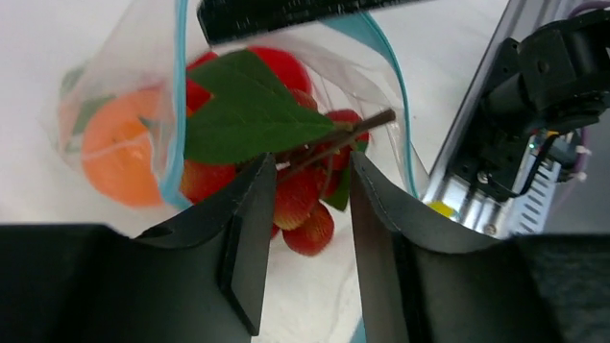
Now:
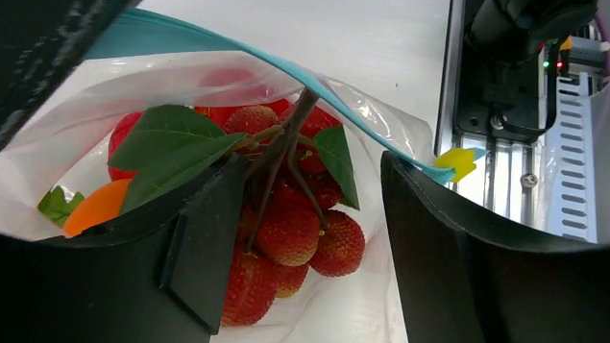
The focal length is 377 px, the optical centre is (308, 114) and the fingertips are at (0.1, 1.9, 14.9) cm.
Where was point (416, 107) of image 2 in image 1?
[424, 141]
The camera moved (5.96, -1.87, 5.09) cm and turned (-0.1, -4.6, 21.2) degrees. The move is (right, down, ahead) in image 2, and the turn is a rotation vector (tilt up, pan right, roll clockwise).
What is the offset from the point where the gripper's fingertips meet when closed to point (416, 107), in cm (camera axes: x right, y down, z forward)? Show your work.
Match in image 1: (424, 141)
Lens distortion: small
Without the rotation = (424, 141) rotated by (0.1, 4.6, -21.2) degrees = (459, 90)
Parallax in x = 459 − 416 = 43 px
Pixels from centre = 459 − 308 = 151 px
Depth = (focal length × move right − pixels from centre × move ahead) ÷ parallax = (377 × 5.96 − 151 × 5.09) ÷ 43 = (2246.92 − 768.59) ÷ 43 = 1478.33 ÷ 43 = 34.4 cm
Right of the camera = (x − centre x) × depth ÷ focal length = (416 − 308) × 34.4 ÷ 377 = 9.9 cm
Down from the camera = (y − centre y) × depth ÷ focal length = (107 − 114) × 34.4 ÷ 377 = -0.6 cm
From the fingertips = (right, down, depth) − fingertips = (9.9, -0.6, 34.4) − (0.1, 1.9, 14.9) = (9.8, -2.5, 19.5) cm
Between the fingers? no
